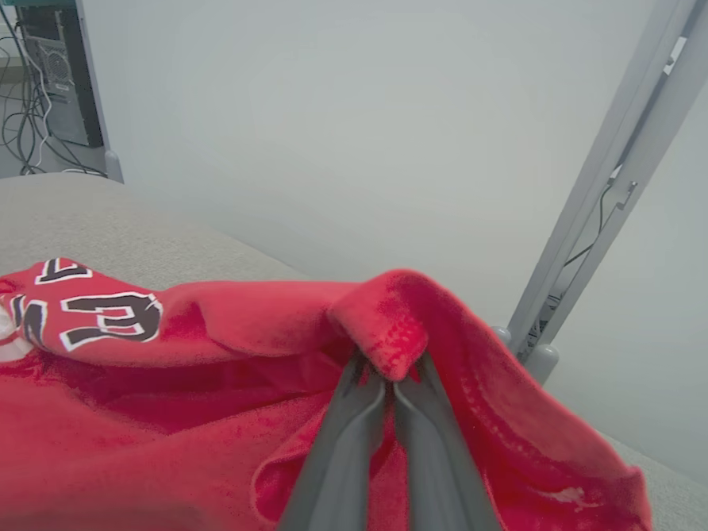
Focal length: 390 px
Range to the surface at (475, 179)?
about 53.0 cm
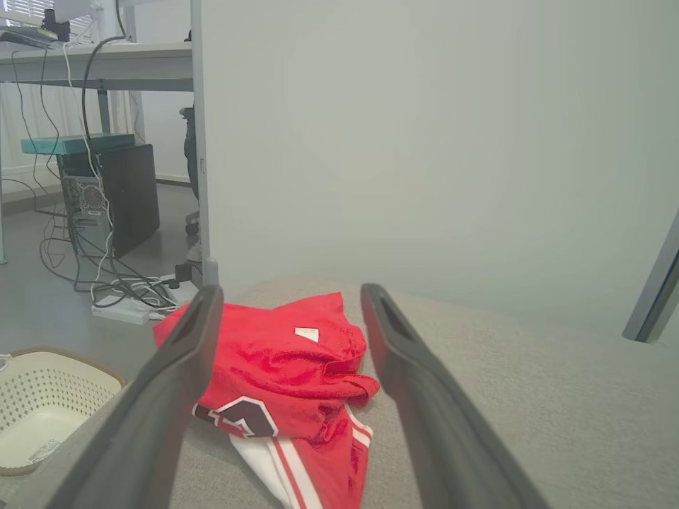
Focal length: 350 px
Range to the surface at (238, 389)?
about 22.6 cm
